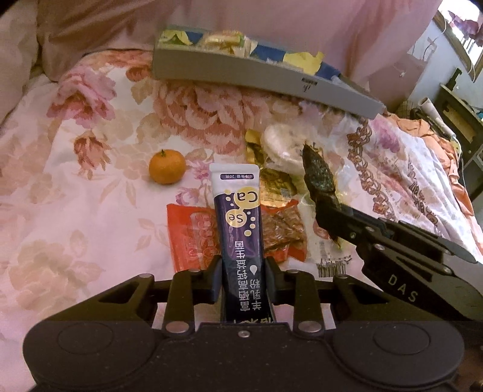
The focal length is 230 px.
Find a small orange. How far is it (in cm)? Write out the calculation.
Location: (166, 163)
Opposite edges: (148, 167), (186, 167)
Size in pixels = 186 − 148 = 38 px
Physical size ≈ 3.6 cm
Depth = focal length × physical size / size in pixels = 230 × 3.6 / 38 = 21.8 cm
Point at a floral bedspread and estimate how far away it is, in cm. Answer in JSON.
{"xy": [83, 213], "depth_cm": 15.9}
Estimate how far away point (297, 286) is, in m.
0.088
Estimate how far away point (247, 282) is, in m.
0.134
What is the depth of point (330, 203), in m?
0.169
